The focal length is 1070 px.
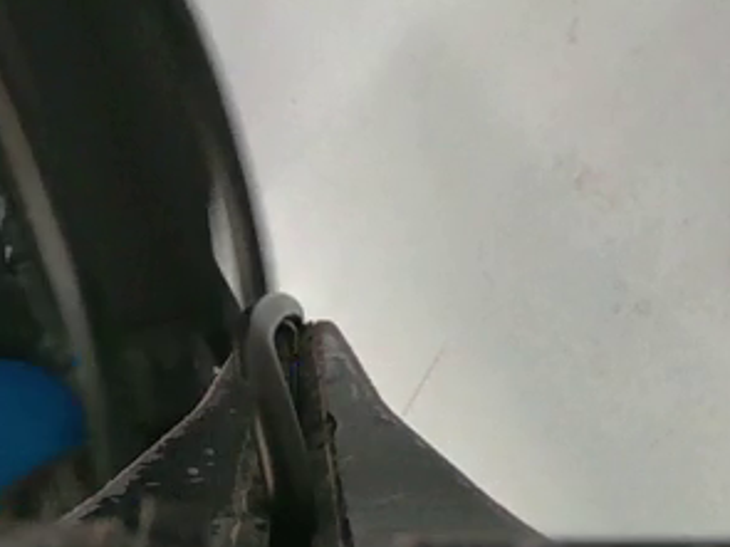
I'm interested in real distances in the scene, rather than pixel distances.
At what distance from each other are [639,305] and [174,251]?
28.1 cm

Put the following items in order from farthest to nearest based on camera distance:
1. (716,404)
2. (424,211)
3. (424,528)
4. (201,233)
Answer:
(424,211) > (716,404) > (201,233) > (424,528)

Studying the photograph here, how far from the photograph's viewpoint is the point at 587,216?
0.442 metres

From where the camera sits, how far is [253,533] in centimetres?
7.9

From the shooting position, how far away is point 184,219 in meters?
0.179

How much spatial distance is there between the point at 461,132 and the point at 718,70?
0.376 ft

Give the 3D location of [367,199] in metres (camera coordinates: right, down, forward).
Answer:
(0.000, -0.036, 0.507)

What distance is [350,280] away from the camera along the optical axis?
1.640 ft

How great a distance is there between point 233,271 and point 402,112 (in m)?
0.338

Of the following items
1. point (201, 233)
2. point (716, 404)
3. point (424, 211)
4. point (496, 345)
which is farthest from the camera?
point (424, 211)

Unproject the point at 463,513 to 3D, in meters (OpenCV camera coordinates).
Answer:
(0.007, 0.018, 0.081)

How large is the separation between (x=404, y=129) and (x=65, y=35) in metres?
0.335

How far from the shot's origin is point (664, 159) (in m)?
0.430

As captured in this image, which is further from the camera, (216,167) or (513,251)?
(513,251)

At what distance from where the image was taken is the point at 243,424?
0.102m

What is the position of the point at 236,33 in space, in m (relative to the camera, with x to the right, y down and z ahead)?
(-0.072, -0.134, 0.585)

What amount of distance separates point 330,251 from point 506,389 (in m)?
0.116

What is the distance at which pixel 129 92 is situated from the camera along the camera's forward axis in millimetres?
181

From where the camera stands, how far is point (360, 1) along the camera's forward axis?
540mm

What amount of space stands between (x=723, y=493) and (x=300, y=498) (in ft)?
1.089

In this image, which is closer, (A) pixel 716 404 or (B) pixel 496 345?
(A) pixel 716 404

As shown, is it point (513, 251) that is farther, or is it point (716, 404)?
point (513, 251)

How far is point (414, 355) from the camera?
470 mm
